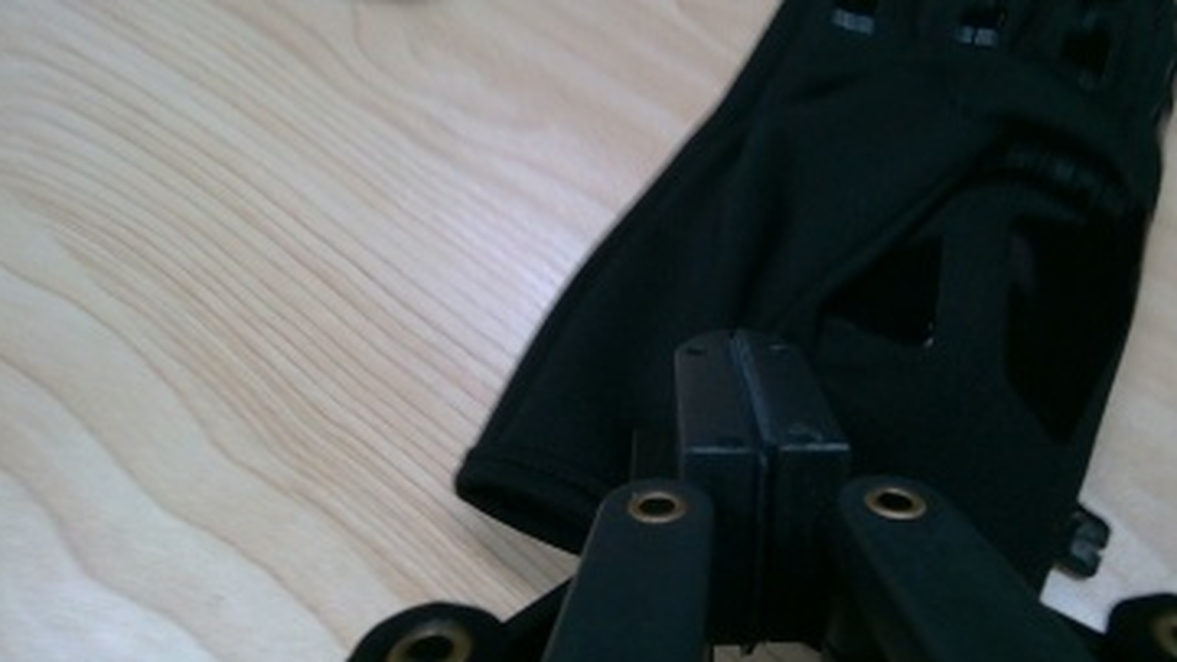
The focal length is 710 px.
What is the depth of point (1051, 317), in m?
0.116
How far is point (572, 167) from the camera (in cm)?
17.1
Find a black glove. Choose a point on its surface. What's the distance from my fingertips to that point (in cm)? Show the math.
Where the fingertips would meet: at (726, 380), depth ≈ 11.2 cm
Black glove: at (894, 216), depth ≈ 13.2 cm
Forward = object depth - fingertip depth = 13.2 - 11.2 = 2.0 cm
Right of the fingertips ≈ 3.3 cm
Down from the fingertips ≈ -2.9 cm
Straight-line distance = √(forward² + right² + down²) = √(2.0² + 3.3² + (-2.9)²) = 4.8 cm
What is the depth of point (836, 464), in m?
0.075
